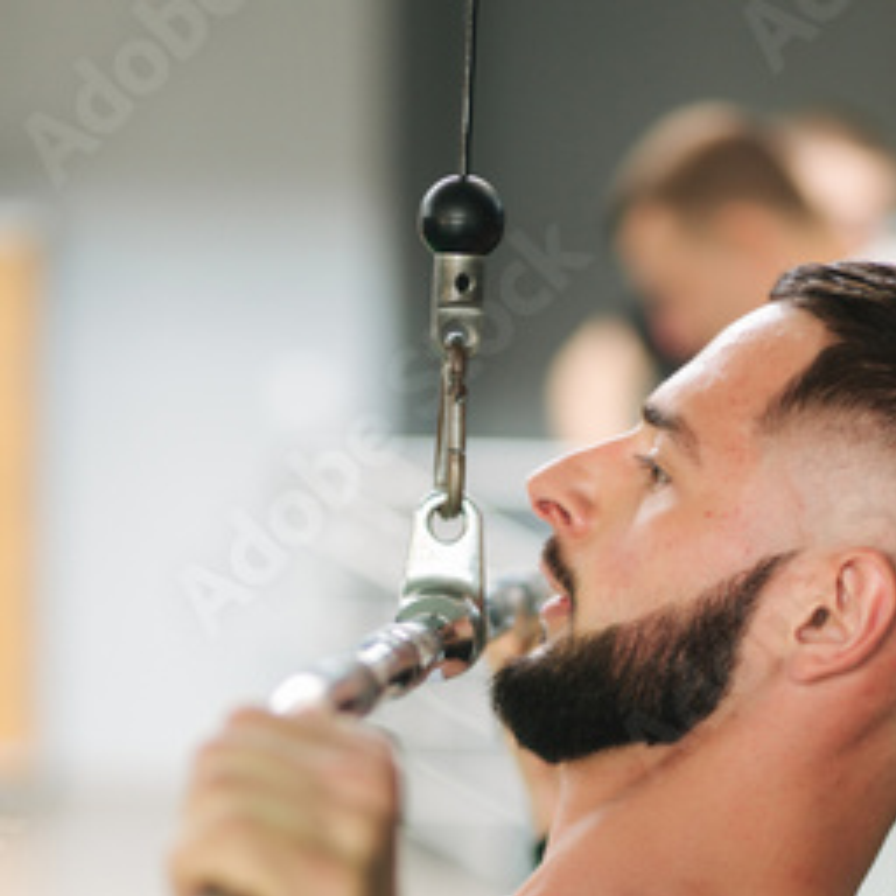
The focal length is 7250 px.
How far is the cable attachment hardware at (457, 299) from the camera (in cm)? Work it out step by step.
Endpoints: (455, 174), (455, 517)
Actual size ~ 13.0 cm
Size in the image = 517 - 174 = 343 px
Depth = focal length * actual size / size in the image = 7250 * 13.0 / 343 = 274.8 cm
